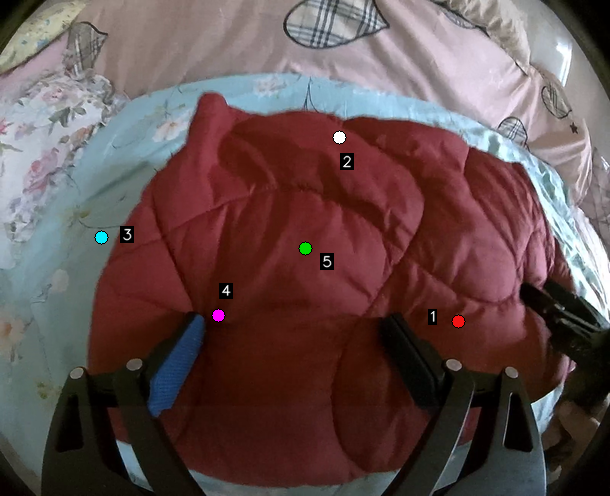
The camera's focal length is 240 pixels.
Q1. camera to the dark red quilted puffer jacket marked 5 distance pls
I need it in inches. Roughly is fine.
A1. 4 inches

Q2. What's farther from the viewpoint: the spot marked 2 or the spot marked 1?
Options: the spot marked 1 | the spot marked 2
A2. the spot marked 2

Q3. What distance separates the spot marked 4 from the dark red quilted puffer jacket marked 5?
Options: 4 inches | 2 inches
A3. 2 inches

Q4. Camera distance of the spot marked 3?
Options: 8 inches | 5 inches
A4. 8 inches

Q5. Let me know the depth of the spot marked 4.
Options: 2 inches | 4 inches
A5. 4 inches

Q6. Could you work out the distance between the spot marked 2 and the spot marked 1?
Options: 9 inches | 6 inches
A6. 6 inches

